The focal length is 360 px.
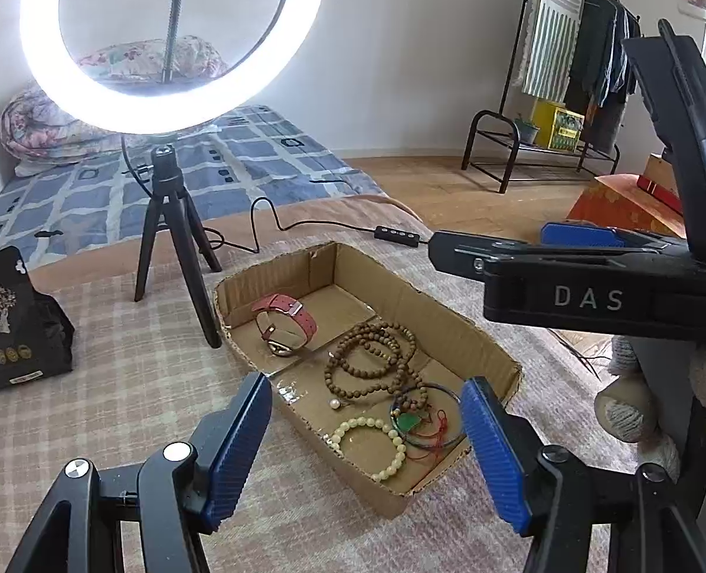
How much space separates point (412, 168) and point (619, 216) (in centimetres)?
107.5

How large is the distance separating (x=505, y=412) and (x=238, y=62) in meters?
0.32

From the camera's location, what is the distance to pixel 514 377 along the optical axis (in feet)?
0.95

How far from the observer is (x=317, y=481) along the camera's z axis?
25.5 cm

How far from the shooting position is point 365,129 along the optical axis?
5.863 feet

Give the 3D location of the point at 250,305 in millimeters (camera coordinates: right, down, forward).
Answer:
(-109, 20, 376)

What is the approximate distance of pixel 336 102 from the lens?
64.08 inches

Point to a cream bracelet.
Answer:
(371, 447)

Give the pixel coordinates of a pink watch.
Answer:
[284, 323]

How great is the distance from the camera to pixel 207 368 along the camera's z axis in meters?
0.33

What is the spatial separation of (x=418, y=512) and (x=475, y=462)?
7.0cm

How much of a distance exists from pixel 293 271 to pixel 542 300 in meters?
0.33

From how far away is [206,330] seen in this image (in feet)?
1.17

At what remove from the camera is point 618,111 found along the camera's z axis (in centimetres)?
169.1

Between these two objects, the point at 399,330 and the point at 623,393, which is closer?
the point at 623,393

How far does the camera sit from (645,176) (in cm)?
130.8

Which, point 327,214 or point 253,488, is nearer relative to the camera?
point 253,488

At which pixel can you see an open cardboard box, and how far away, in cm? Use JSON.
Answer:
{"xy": [486, 349], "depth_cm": 31.5}

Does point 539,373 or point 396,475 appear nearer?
point 396,475

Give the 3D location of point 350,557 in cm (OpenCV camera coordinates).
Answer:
(-0.3, 19.4, 20.9)
